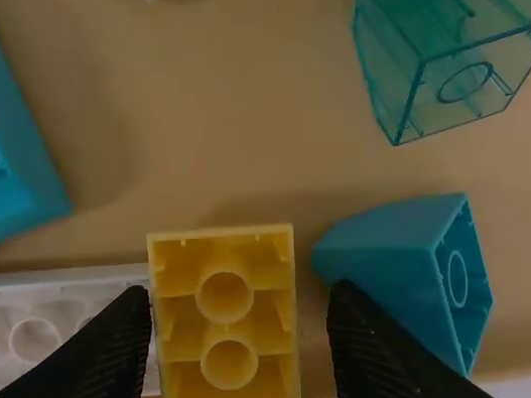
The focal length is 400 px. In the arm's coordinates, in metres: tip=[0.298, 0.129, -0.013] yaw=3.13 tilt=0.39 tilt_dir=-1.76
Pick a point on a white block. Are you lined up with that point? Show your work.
White block: pixel (38, 328)
Spot straight below the gripper: (241, 304)
Gap right in the image ≈ -0.053 m
Gap up in the image ≈ -0.009 m
Image right, in the arm's axes = (cos(yaw), sin(yaw)) = (cos(3.13), sin(3.13)) = (-1.000, 0.012)
Image up, in the arm's axes = (-sin(yaw), cos(yaw)) = (-0.012, -1.000)
Move = gap right × image right + gap up × image up = -0.053 × (-1.000, 0.012) + (-0.009) × (-0.012, -1.000) = (0.053, 0.008) m
Goal = tip + move = (0.298, 0.129) + (0.053, 0.008) = (0.351, 0.137) m
Length of the move = √(0.053² + 0.008²) = 0.054 m
Lined up (within 0.02 m)? 0.054 ≥ 0.02, so no
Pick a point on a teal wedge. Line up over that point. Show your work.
Teal wedge: pixel (393, 248)
Spot straight below the gripper: (241, 304)
Gap right in the image ≈ 0.030 m
Gap up in the image ≈ 0.018 m
Image right, in the arm's axes = (cos(yaw), sin(yaw)) = (cos(3.13), sin(3.13)) = (-1.000, 0.012)
Image up, in the arm's axes = (-sin(yaw), cos(yaw)) = (-0.012, -1.000)
Move = gap right × image right + gap up × image up = 0.030 × (-1.000, 0.012) + 0.018 × (-0.012, -1.000) = (-0.030, -0.018) m
Goal = tip + move = (0.298, 0.129) + (-0.030, -0.018) = (0.268, 0.111) m
Length of the move = √((-0.030)² + (-0.018)²) = 0.035 m
Lined up to begin with (within 0.02 m)? 0.035 ≥ 0.02, so no
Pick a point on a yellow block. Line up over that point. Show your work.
Yellow block: pixel (225, 313)
Spot straight below the gripper: (241, 304)
Gap right in the image ≈ -0.005 m
Gap up in the image ≈ 0.005 m (measured parallel to the ground, though from here the point appears below the landing spot)
Image right, in the arm's axes = (cos(yaw), sin(yaw)) = (cos(3.13), sin(3.13)) = (-1.000, 0.012)
Image up, in the arm's axes = (-sin(yaw), cos(yaw)) = (-0.012, -1.000)
Move = gap right × image right + gap up × image up = -0.005 × (-1.000, 0.012) + 0.005 × (-0.012, -1.000) = (0.005, -0.005) m
Goal = tip + move = (0.298, 0.129) + (0.005, -0.005) = (0.303, 0.124) m
Length of the move = √(0.005² + (-0.005)²) = 0.007 m
Lined up to begin with (within 0.02 m)? 0.007 < 0.02, so yes
